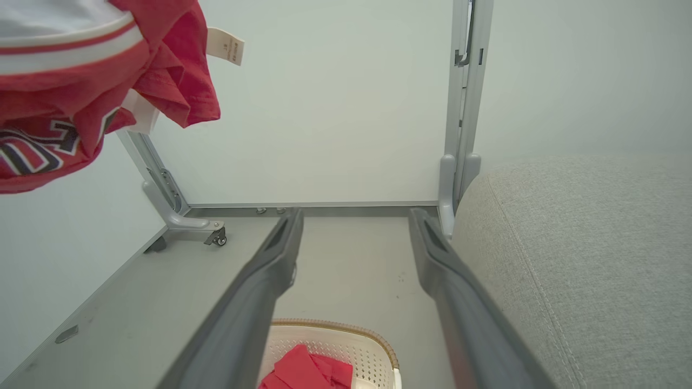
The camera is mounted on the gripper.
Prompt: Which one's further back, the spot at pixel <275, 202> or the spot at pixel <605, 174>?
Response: spot at pixel <275, 202>

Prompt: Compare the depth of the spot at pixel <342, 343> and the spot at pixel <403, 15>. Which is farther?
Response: spot at pixel <403, 15>

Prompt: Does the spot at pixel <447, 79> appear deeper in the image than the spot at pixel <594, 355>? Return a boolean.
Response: True

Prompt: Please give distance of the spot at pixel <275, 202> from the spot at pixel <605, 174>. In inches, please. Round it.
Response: 36

